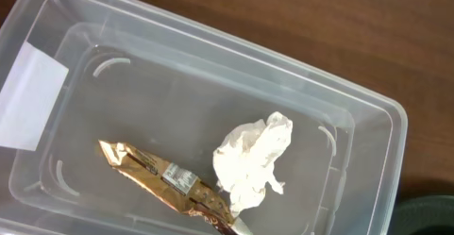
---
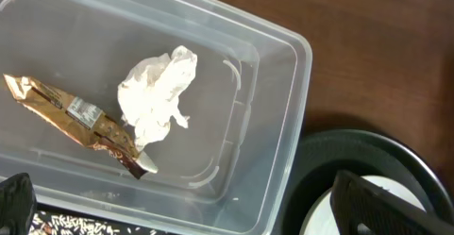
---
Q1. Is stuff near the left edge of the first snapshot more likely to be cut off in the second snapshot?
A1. yes

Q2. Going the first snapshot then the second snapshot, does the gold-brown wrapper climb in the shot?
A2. yes

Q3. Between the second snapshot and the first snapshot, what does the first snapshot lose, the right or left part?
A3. right

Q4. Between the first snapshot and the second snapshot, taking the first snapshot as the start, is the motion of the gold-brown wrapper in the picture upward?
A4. yes

